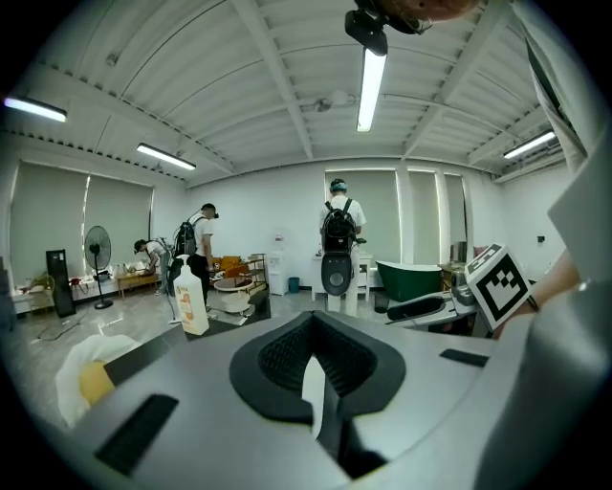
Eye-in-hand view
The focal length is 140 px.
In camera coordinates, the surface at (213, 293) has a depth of 2.5 m.
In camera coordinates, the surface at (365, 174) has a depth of 2.8 m.
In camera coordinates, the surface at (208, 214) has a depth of 1.7 m.
